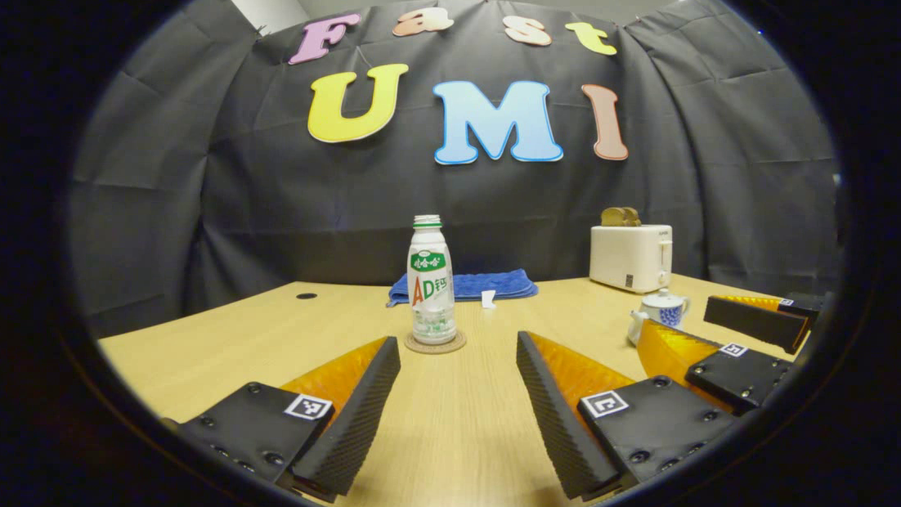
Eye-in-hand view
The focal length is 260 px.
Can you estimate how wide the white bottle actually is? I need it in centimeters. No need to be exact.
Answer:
My estimate is 6 cm.
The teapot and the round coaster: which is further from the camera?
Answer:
It's the round coaster.
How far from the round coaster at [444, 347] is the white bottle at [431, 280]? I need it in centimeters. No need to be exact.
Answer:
Just about 12 cm.
